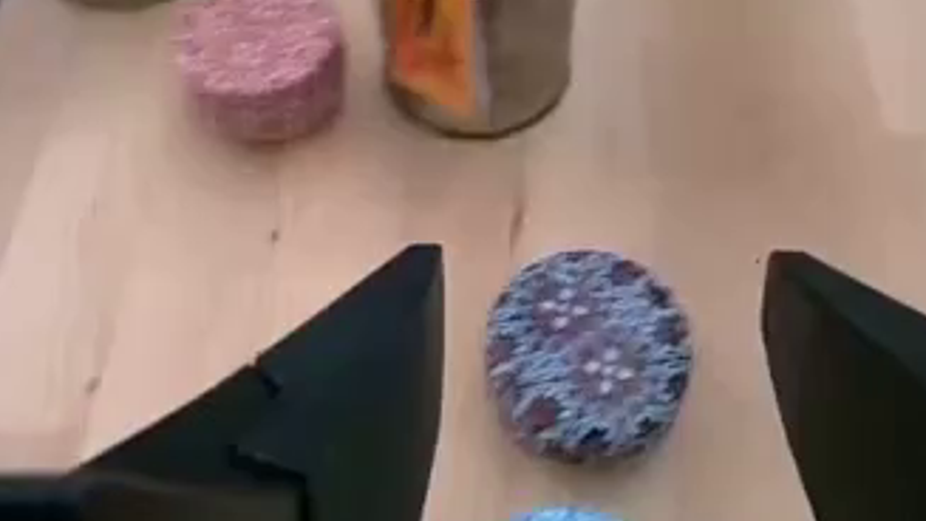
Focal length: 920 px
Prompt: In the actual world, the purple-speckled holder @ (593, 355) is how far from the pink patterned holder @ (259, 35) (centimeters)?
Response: 16.9 cm or so.

